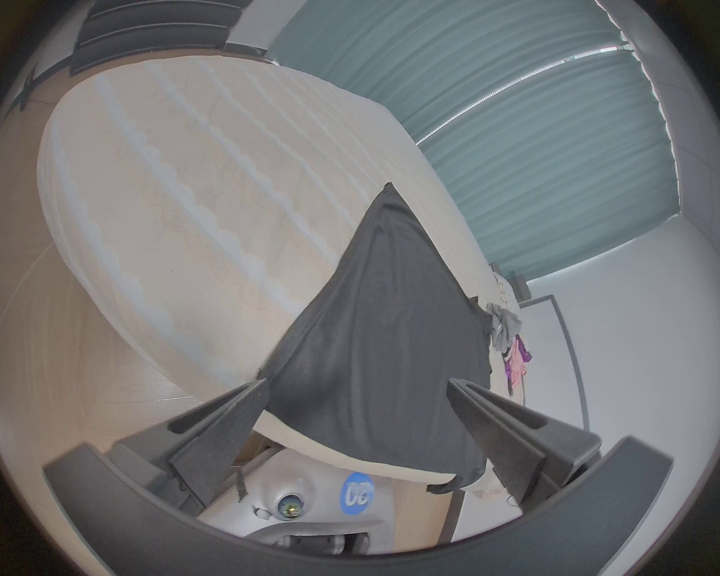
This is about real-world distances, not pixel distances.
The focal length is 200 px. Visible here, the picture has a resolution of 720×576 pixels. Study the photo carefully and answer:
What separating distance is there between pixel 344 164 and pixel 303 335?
0.298m

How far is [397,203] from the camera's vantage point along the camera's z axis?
0.381 meters

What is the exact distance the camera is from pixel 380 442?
0.171 metres

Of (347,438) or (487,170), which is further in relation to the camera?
(487,170)

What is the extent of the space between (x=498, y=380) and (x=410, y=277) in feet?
2.146

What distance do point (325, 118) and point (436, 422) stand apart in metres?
0.587

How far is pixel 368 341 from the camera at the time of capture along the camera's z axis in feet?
0.680

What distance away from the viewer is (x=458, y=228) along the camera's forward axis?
2.908 feet

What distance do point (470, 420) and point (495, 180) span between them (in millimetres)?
1804

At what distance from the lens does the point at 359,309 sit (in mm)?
214

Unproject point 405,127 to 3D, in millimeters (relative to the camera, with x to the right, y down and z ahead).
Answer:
(354, -1247, 1249)

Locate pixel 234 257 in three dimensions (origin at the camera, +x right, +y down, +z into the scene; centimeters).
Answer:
(-9.9, -2.4, 13.8)

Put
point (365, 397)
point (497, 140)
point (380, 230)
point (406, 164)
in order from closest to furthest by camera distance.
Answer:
point (365, 397) < point (380, 230) < point (406, 164) < point (497, 140)

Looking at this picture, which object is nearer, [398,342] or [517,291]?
[398,342]

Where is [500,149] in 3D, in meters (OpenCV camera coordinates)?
(1.043, -1.028, 1.076)

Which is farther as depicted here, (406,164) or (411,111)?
(411,111)

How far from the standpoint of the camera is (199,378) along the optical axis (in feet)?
0.336

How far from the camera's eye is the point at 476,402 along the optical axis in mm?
66

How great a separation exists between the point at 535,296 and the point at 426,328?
2135 millimetres

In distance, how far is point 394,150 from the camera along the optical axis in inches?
23.00

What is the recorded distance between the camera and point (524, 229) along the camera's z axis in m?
1.410

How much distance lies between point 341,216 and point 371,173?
0.193 meters

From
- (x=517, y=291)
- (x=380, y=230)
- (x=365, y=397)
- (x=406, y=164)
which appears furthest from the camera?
(x=517, y=291)
